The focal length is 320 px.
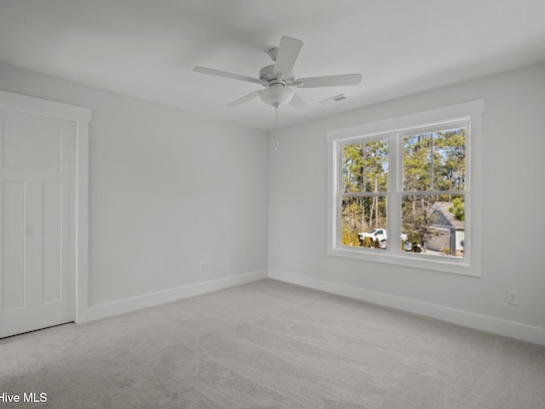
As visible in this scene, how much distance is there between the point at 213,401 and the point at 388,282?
2617mm

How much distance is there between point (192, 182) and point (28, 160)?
5.98 feet

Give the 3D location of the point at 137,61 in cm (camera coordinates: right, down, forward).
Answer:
(-120, -128, 290)

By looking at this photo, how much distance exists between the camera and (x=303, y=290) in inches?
182

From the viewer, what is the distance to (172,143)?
4213mm

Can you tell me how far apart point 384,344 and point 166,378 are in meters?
1.84

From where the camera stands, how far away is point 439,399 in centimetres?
209

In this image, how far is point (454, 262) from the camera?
348 cm

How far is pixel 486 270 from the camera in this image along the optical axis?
3199mm

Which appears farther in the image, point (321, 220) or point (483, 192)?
point (321, 220)

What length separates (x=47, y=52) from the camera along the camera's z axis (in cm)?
275

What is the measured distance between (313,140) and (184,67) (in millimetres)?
2288

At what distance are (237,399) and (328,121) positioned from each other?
3638 millimetres

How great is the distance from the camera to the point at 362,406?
2.03 meters

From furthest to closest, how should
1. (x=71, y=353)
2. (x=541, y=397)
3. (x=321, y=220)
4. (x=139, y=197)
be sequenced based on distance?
(x=321, y=220)
(x=139, y=197)
(x=71, y=353)
(x=541, y=397)

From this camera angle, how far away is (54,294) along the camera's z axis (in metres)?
3.33

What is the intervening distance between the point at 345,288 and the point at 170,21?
3.63 m

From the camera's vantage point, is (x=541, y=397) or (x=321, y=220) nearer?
(x=541, y=397)

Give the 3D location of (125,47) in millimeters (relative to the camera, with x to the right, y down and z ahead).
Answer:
(-1202, -1282, 2650)

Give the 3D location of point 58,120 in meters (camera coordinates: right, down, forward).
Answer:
(-2.18, -0.86, 3.32)

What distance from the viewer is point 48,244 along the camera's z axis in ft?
10.8

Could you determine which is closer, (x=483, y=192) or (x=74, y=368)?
(x=74, y=368)

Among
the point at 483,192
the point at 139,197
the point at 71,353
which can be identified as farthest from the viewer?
the point at 139,197
